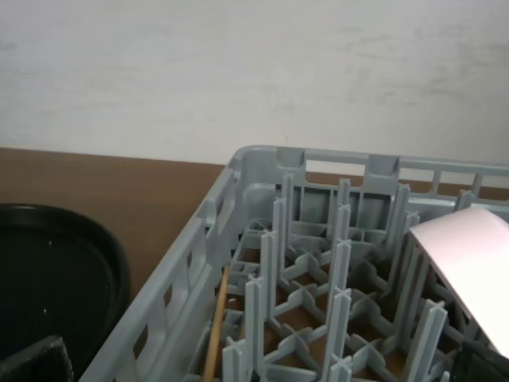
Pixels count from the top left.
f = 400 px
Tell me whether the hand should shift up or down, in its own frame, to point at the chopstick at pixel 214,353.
down
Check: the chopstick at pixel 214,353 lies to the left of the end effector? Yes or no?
Yes.
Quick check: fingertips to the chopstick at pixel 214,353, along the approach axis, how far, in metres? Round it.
0.15
